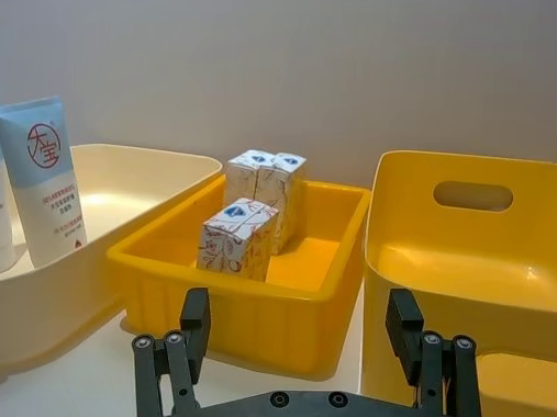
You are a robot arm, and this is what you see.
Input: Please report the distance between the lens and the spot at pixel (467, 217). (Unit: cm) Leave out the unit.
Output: 47.4
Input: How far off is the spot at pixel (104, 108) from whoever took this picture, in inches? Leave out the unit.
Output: 24.0
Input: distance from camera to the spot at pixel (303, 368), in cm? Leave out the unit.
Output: 31.3
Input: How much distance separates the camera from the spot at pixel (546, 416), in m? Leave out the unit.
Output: 0.218
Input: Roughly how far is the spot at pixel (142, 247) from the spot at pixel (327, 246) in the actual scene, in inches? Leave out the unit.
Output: 8.8
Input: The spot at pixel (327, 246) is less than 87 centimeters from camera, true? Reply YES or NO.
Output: YES
